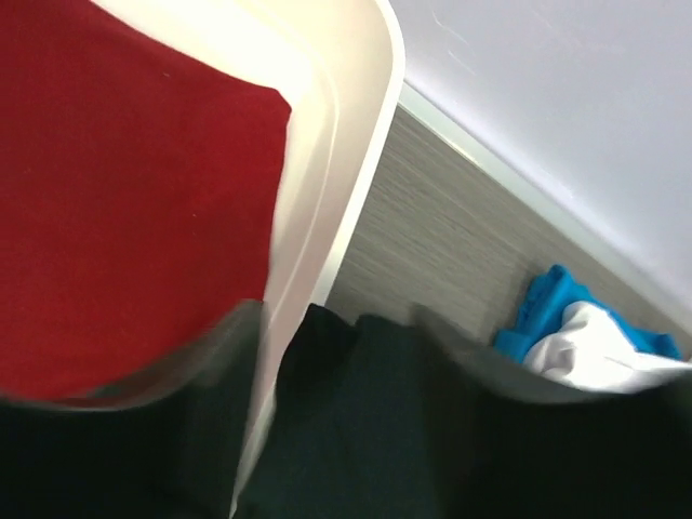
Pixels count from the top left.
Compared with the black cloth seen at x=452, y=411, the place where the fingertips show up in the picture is higher.
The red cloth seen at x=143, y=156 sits 16 cm from the gripper's fingertips.
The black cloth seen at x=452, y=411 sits 6 cm from the gripper's fingertips.
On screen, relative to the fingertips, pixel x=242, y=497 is lower.
